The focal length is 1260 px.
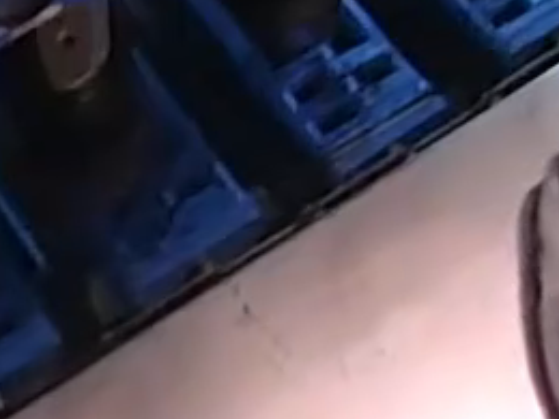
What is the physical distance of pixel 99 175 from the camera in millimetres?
761

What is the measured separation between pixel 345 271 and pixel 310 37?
18.8cm

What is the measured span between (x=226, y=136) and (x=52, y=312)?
33.5cm

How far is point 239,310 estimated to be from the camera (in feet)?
2.382

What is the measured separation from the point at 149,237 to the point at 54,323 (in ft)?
0.245

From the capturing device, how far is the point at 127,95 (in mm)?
775

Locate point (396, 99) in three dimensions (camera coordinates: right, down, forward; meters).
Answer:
(0.075, -0.070, 0.805)

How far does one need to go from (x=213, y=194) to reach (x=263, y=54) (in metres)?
0.106

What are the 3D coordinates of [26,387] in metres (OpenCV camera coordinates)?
(-0.144, 0.101, 0.739)

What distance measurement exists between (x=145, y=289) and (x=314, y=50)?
19.6 centimetres

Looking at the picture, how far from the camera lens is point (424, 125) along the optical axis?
2.678 feet

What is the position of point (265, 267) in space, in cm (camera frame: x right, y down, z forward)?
(-0.8, 3.3, 72.7)

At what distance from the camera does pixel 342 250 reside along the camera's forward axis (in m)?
0.721

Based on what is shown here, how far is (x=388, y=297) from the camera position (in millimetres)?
703

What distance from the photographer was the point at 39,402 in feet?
2.437

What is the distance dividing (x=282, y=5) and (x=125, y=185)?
0.511 feet

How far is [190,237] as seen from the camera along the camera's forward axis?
2.522ft

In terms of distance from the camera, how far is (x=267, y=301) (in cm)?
72.2
